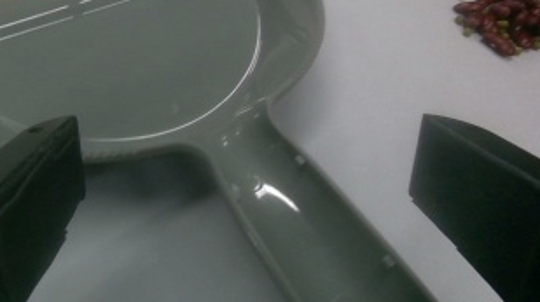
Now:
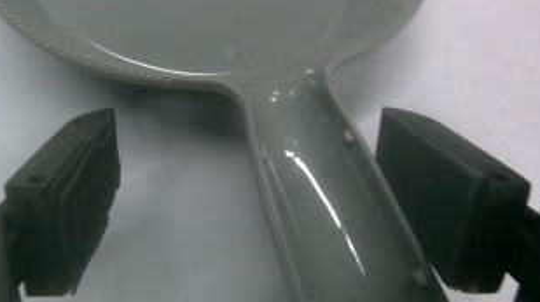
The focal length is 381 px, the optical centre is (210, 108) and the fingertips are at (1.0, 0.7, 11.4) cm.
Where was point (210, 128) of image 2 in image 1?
[169, 192]
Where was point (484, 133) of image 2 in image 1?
[399, 152]
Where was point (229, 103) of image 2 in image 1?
[186, 161]
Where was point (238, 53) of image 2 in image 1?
[181, 107]
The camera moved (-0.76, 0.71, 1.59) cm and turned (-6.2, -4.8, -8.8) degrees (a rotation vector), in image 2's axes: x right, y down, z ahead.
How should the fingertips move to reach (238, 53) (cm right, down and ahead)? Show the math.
Match in image 1: (181, 107)
Lens distortion: small
Without the rotation = (181, 107) rotated by (6.2, 4.8, 8.8) degrees = (216, 64)
Shift in x = 216 - 238 = -22 px
Pixels from centre = 216 - 210 = 6 px
Depth = (focal length * move right - pixels from centre * move ahead) / shift = (381 * (-0.76) - 6 * 1.59) / (-22) = (-289.56 - 9.54) / (-22) = -299.1 / (-22) = 13.6 cm
Right of the camera = (x - centre x) * depth / focal length = (238 - 210) * 13.6 / 381 = 1.0 cm
Down from the camera = (y - centre y) * depth / focal length = (53 - 108) * 13.6 / 381 = -2.0 cm
Offset = (right, down, depth) - fingertips = (1.0, -2.0, 13.6) - (1.0, 0.7, 11.4) = (0.0, -2.7, 2.2) cm
Between the fingers? no
